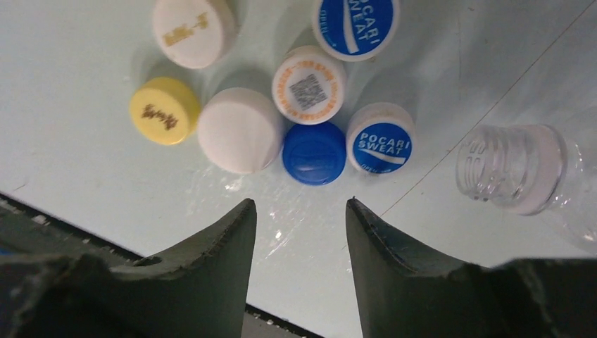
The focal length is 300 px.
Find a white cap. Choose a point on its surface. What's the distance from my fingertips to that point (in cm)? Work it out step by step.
Where the fingertips would meet: at (299, 206), depth ≈ 14.9 cm
White cap: at (193, 22), depth ≈ 11.2 cm
Ahead = object depth - fingertip depth = 11.2 - 14.9 = -3.7 cm
Right of the fingertips ≈ -3.9 cm
Down from the fingertips ≈ -7.2 cm
Straight-line distance = √(ahead² + right² + down²) = √((-3.7)² + (-3.9)² + (-7.2)²) = 9.0 cm
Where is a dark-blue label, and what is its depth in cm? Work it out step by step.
Pixel: (382, 147)
Opposite edges: (355, 157), (410, 138)
Apparent size = √((410 - 355)² + (157 - 138)²) = 58 px
Actual size ≈ 2.3 cm
Depth = focal length × actual size / apparent size = 300 × 2.3 / 58 = 11.9 cm
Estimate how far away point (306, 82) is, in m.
0.118
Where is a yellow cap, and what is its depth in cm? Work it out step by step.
Pixel: (165, 107)
Opposite edges: (143, 86), (188, 135)
Apparent size = √((188 - 143)² + (135 - 86)²) = 67 px
Actual size ≈ 2.8 cm
Depth = focal length × actual size / apparent size = 300 × 2.8 / 67 = 12.5 cm
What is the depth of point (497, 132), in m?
0.103
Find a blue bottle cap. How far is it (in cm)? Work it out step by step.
Pixel: (314, 153)
Opposite edges: (282, 154), (346, 154)
Apparent size = 346 - 282 = 64 px
Actual size ≈ 2.9 cm
Depth = focal length × actual size / apparent size = 300 × 2.9 / 64 = 13.6 cm
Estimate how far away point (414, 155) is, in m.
0.142
